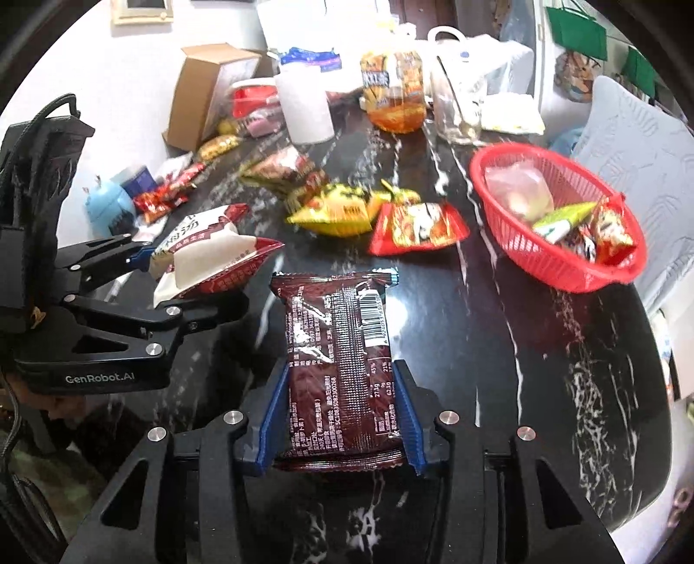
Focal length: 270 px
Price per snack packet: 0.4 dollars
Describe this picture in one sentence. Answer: Two black grippers hold packaged snacks over a dark marble-patterned table, with more snack packets, a red plastic basket and various containers farther back.
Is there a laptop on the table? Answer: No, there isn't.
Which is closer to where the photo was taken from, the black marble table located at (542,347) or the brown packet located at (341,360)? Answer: brown packet
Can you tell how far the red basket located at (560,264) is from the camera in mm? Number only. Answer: 127
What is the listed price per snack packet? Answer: 0.4 dollars
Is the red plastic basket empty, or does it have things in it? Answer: The basket has some packets and a bag in it.
